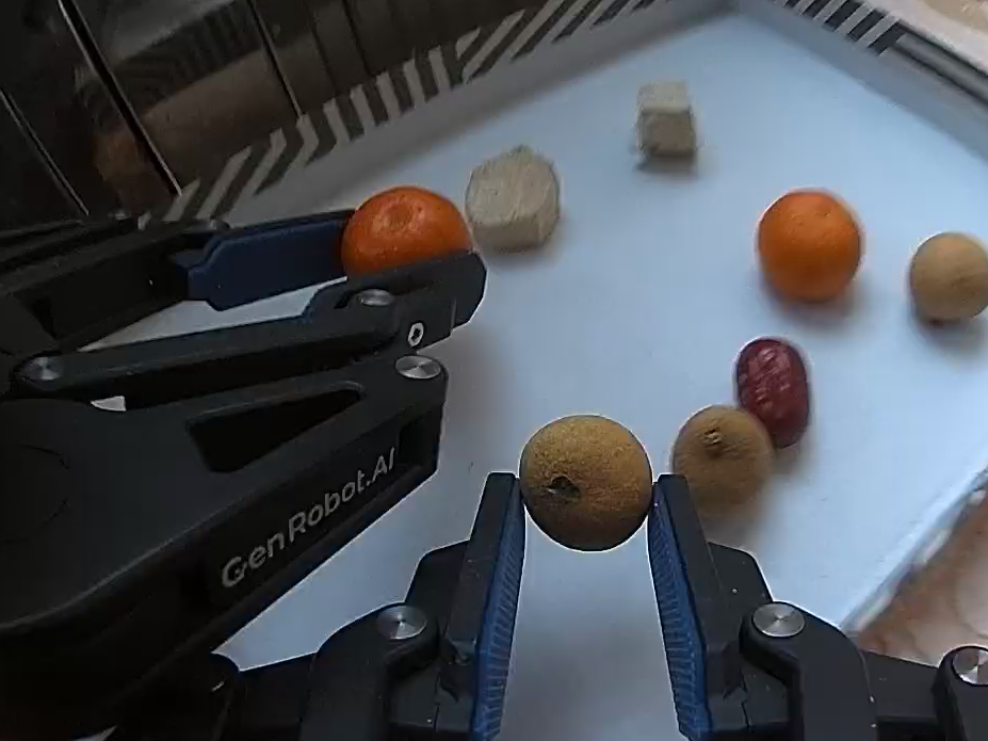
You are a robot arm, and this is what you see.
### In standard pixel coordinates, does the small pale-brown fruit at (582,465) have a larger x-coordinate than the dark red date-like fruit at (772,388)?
no

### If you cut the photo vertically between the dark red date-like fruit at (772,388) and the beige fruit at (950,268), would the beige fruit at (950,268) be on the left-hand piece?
no

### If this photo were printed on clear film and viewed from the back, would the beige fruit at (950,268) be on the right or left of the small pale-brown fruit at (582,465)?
left

